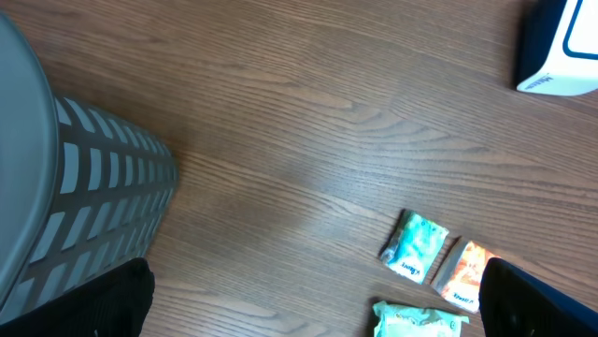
Tell me the distance between the point at 320,312 and the point at 452,168. (Unit: meters) No need to be exact. Format: JSON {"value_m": 0.25}
What is the true 3D distance from the point at 356,197 to the point at 526,26? (Unit: meters) No need to be exact. Format: JSON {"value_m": 0.32}
Need depth of the point at 452,168 from the camera. (Unit: meters) No need to be exact. Format: JSON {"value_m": 0.39}
Depth to the point at 320,312, please. (Unit: meters) No need to be exact. Format: JSON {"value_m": 0.38}
Guess how far the point at 299,220 is from the lens. (Unit: meters) No need to be exact. Format: JSON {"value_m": 0.39}
how far between the point at 299,220 and the point at 64,81
(Unit: meters) No need to be exact. Format: JSON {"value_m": 0.35}
How far is the point at 356,197 from me, looking through this camera? (Unit: meters) No need to be exact. Format: JSON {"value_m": 0.39}
Estimate how far from the lens the point at 64,81 is. (Unit: meters) No need to be exact. Format: JSON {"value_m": 0.38}
